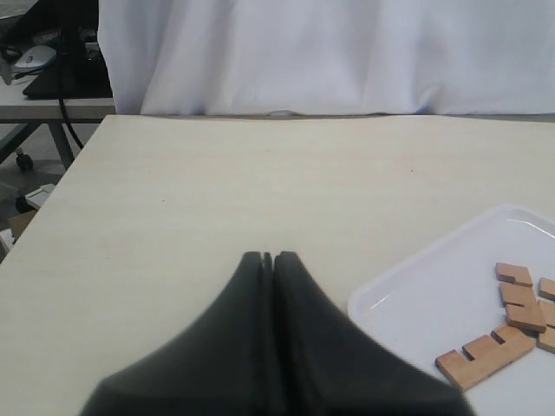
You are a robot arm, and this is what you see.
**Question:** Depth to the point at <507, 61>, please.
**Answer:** 64.7 centimetres

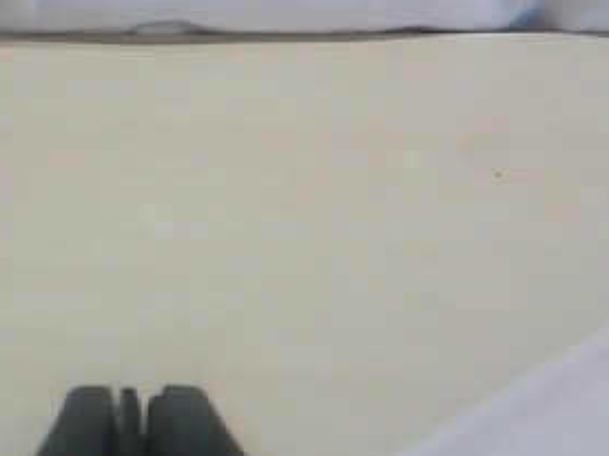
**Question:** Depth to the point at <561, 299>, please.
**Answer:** 46.5 centimetres

